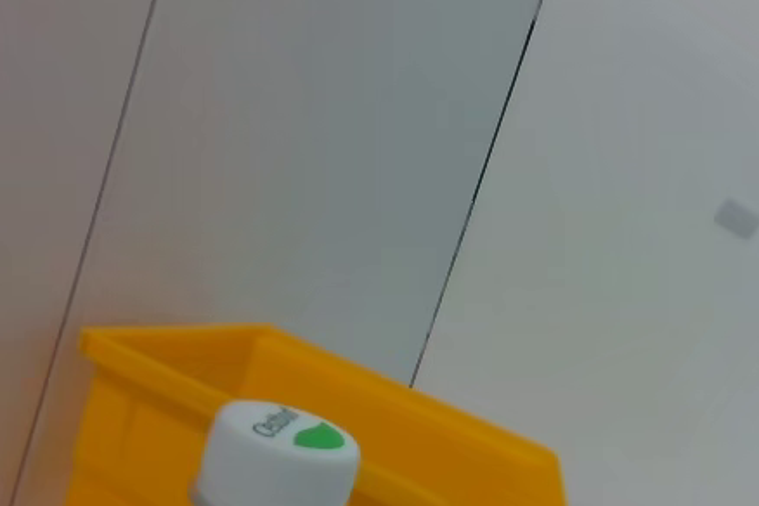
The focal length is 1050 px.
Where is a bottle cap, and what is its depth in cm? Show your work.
Location: (281, 467)
Endpoints: (207, 447), (350, 488)
Size in pixels = sqrt((350 - 207)^2 + (488 - 447)^2) = 149 px
Physical size: about 3.1 cm
Depth = focal length * physical size / size in pixels = 1050 * 3.1 / 149 = 21.8 cm
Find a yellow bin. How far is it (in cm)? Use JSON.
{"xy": [461, 494], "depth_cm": 53.3}
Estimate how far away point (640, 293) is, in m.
0.82
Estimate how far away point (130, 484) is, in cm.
45.9
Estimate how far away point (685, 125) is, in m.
0.80
